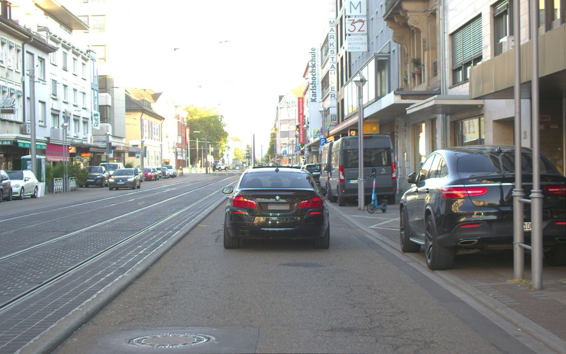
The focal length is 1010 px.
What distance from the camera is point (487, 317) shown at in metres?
10.4

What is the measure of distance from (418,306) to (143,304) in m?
3.04

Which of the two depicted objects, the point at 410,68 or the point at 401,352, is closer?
the point at 401,352

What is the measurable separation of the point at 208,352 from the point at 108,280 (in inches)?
192

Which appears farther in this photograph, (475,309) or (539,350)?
(475,309)

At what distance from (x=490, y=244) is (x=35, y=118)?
60242 mm

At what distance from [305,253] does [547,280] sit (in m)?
5.69

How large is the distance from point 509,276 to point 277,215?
14.9 feet

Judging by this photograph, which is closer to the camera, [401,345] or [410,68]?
[401,345]

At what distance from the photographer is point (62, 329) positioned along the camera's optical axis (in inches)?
354

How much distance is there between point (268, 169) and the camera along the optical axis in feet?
61.2

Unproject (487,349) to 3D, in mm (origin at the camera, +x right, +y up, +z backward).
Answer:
(1747, -1478, -8562)

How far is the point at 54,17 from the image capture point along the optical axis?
77913mm

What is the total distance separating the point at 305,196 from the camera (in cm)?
1691

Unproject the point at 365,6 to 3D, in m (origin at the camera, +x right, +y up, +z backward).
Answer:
(5.11, 10.06, -61.31)

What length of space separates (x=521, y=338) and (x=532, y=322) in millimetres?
759

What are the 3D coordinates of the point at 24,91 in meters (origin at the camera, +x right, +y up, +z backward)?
(-17.00, 5.42, -66.98)

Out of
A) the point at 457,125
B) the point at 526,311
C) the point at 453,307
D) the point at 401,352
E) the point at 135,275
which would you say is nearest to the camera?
the point at 401,352

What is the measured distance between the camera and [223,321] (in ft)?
32.9

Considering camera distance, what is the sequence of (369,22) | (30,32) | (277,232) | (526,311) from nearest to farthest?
(526,311)
(277,232)
(369,22)
(30,32)

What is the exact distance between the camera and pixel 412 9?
39.8 metres

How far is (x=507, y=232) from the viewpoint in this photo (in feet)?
43.0

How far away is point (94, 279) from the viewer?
1311cm
